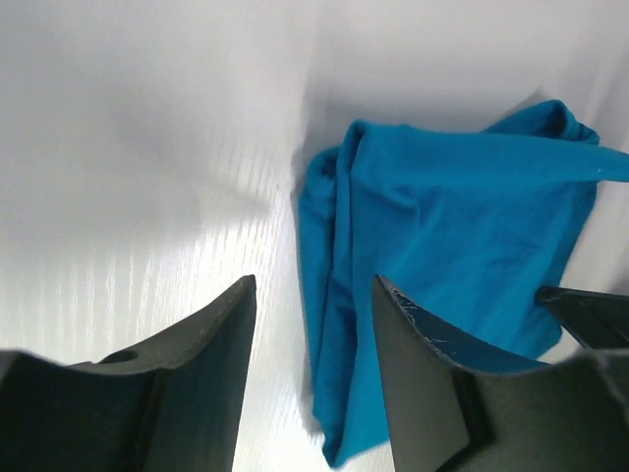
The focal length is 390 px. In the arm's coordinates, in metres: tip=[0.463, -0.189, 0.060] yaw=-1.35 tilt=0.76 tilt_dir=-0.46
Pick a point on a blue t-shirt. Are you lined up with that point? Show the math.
Blue t-shirt: pixel (462, 226)
Spot straight below the gripper: (265, 248)
Error right in the picture ≈ 0.128 m
Error up in the picture ≈ -0.008 m, ignoring height (the point only appears above the landing spot because of the viewpoint)
Picture right, in the arm's axes = (cos(yaw), sin(yaw)) = (cos(-1.35), sin(-1.35)) = (0.219, -0.976)
Picture up, in the arm's axes = (-sin(yaw), cos(yaw)) = (0.976, 0.219)
Move = error right · picture right + error up · picture up = 0.128 · (0.219, -0.976) + (-0.008) · (0.976, 0.219) = (0.020, -0.127) m
Target = tip + move = (0.463, -0.189) + (0.020, -0.127) = (0.483, -0.316) m
Distance to move = √(0.020² + (-0.127)²) = 0.129 m
Lined up (within 0.02 m)? 0.129 ≥ 0.02, so no
